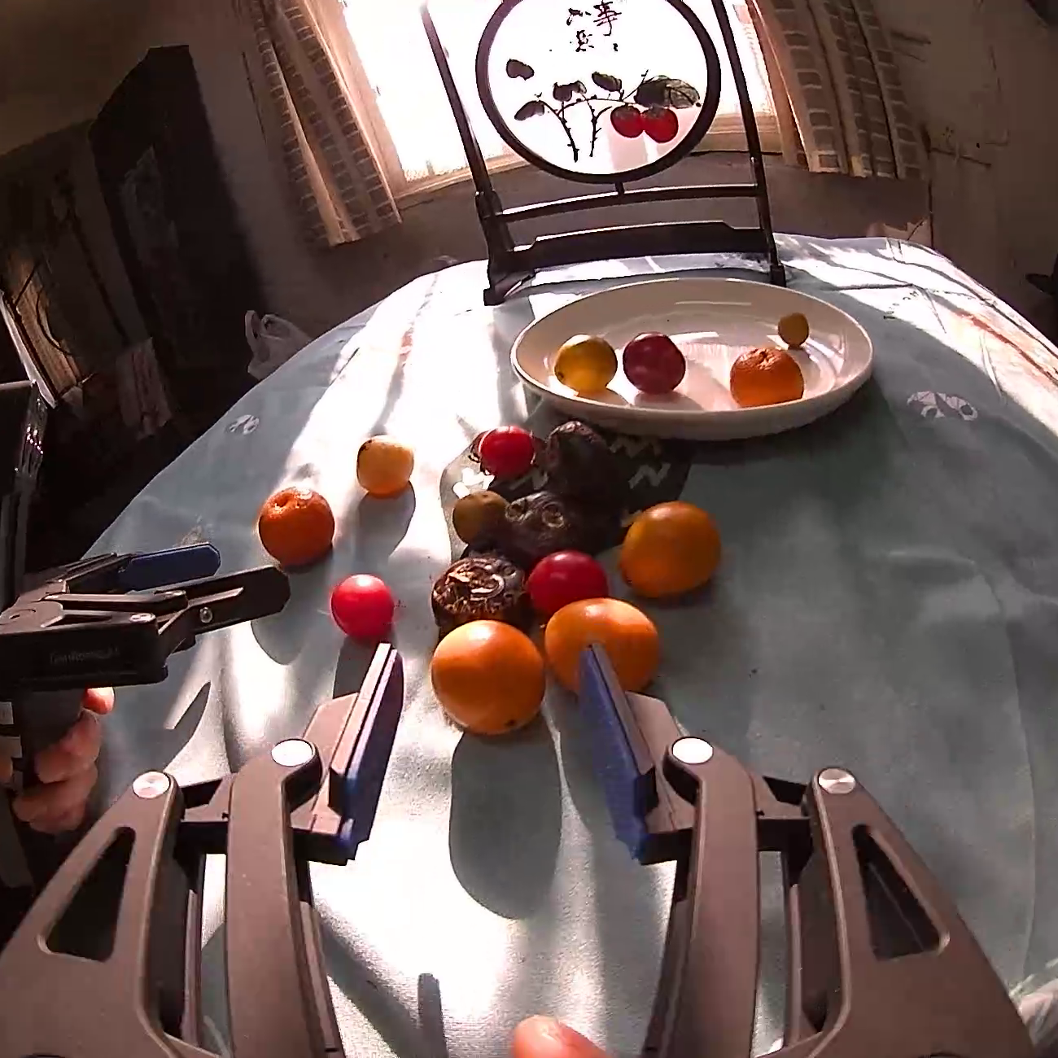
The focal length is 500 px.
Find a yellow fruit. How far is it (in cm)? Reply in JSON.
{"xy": [584, 365], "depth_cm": 30.1}
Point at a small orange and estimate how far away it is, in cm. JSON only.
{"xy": [485, 670], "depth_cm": 15.5}
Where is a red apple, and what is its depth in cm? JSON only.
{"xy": [653, 361], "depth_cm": 28.2}
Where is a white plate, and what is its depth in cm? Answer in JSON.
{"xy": [715, 321], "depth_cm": 37.1}
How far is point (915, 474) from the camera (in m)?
0.19
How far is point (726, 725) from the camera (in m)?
0.14
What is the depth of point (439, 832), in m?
0.14
